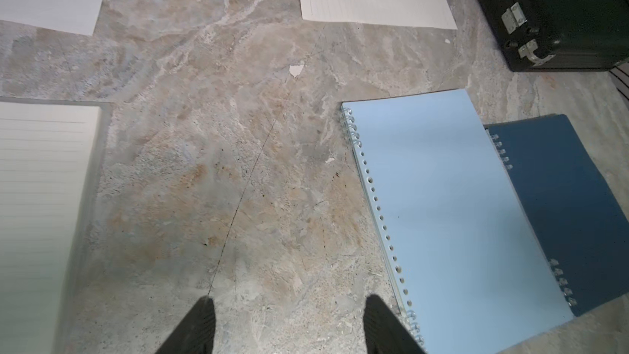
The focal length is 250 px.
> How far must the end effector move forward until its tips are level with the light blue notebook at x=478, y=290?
0.113 metres
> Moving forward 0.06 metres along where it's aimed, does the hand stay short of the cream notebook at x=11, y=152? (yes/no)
yes
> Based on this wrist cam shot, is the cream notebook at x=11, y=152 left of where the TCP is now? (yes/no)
yes
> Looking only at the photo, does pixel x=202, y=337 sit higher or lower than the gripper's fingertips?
lower
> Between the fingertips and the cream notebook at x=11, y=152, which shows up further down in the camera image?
the fingertips
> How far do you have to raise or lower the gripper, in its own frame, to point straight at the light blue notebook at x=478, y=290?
down: 0.143 metres
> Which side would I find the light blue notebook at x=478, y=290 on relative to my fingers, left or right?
right
